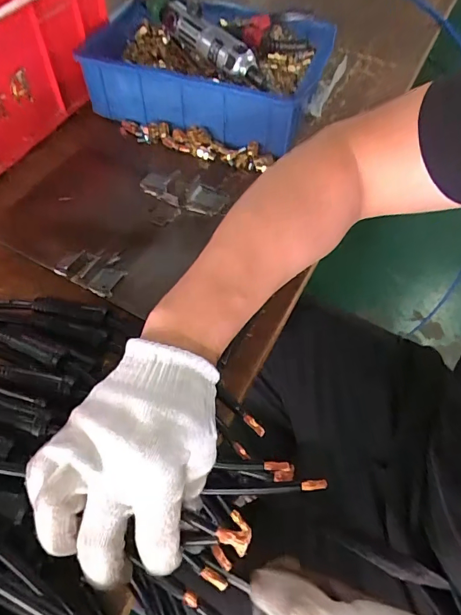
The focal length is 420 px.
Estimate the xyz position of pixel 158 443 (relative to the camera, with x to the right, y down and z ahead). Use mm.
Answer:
(-44, 82, 254)

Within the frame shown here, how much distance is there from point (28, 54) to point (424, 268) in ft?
3.76

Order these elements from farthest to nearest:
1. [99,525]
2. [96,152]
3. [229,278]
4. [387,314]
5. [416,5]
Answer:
1. [387,314]
2. [416,5]
3. [96,152]
4. [229,278]
5. [99,525]

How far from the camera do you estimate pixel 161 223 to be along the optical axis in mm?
455

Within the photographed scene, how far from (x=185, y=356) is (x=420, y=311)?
1180mm

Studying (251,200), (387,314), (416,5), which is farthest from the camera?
(387,314)

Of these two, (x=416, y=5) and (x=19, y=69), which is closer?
(x=19, y=69)

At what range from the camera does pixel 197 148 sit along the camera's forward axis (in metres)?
0.52

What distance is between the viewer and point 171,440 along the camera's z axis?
0.26 m

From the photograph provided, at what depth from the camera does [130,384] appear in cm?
28.4

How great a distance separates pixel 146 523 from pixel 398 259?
116.6cm

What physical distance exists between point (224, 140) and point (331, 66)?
0.21m

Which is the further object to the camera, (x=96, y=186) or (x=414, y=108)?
(x=96, y=186)

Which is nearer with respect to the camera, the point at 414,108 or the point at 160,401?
the point at 160,401

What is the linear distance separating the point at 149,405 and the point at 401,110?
0.32 metres

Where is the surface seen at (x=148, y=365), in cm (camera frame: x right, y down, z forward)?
(-5.7, 4.0, 29.0)

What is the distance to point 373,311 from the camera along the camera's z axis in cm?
128.7

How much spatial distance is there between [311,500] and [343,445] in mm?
79

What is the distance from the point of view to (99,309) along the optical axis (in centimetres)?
39.4

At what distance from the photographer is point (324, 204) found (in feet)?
1.19

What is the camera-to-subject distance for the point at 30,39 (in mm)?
467

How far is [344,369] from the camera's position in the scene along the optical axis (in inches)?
22.54

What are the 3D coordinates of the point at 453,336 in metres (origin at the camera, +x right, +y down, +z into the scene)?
(0.657, 0.084, 1.257)
